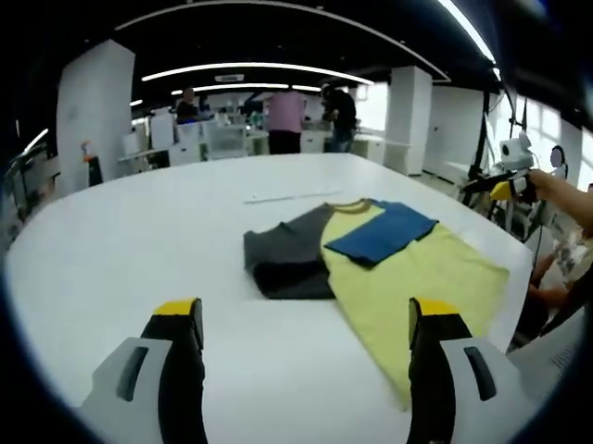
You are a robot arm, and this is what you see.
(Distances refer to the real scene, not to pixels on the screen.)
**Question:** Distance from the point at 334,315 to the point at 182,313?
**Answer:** They're about 185 millimetres apart.

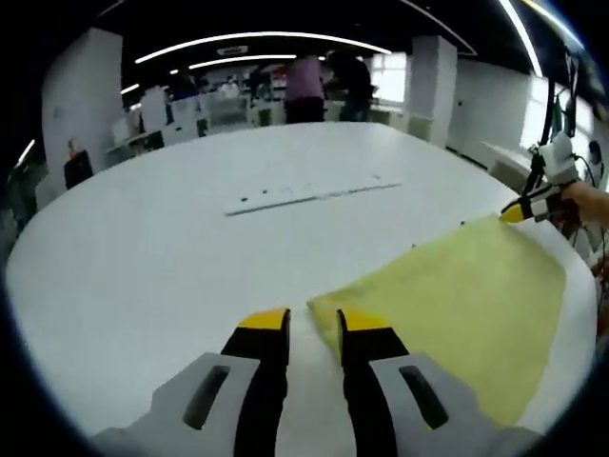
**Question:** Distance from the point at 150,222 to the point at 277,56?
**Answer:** They're about 6249 millimetres apart.

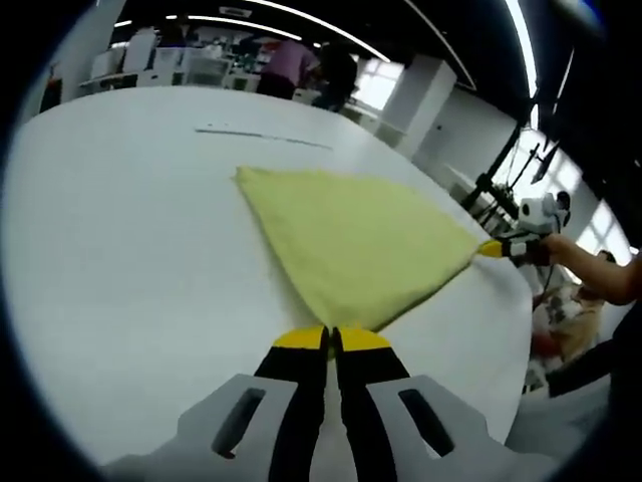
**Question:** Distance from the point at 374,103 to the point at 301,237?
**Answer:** They're about 5730 millimetres apart.

